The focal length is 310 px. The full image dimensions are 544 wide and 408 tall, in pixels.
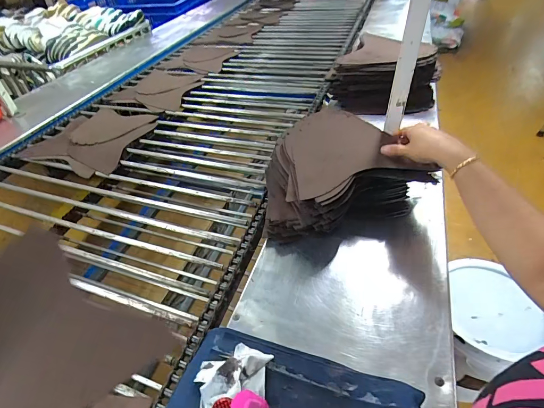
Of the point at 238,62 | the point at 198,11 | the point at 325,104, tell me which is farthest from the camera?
the point at 198,11

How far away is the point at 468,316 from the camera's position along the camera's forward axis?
87.3 centimetres

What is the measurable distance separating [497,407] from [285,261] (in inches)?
13.64

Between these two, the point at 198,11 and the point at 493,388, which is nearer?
the point at 493,388

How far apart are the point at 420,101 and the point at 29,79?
5.421 ft

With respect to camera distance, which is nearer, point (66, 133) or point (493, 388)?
point (493, 388)

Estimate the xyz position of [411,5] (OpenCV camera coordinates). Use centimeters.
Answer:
(22.1, -31.6, 51.7)

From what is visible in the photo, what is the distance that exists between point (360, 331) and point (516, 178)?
1886mm

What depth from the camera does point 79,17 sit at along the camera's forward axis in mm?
1589

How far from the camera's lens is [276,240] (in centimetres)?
56.1

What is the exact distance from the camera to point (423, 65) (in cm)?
84.8

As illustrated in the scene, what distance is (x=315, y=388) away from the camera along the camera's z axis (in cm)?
39.7

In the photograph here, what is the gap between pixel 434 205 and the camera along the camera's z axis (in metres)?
0.588

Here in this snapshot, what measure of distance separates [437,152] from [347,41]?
3.704 feet

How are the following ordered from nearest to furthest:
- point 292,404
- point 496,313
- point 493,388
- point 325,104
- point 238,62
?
1. point 493,388
2. point 292,404
3. point 496,313
4. point 325,104
5. point 238,62

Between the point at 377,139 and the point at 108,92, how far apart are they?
106.3 cm

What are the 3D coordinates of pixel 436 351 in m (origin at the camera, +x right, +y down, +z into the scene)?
(0.215, 0.194, 0.430)

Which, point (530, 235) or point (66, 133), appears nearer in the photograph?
point (530, 235)

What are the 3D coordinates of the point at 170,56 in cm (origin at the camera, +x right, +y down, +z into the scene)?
(-47.9, -69.5, 145.1)

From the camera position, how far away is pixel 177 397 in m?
0.397

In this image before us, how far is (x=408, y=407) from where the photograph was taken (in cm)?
36.5

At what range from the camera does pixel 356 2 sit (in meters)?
1.771

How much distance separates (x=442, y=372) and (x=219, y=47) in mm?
1517
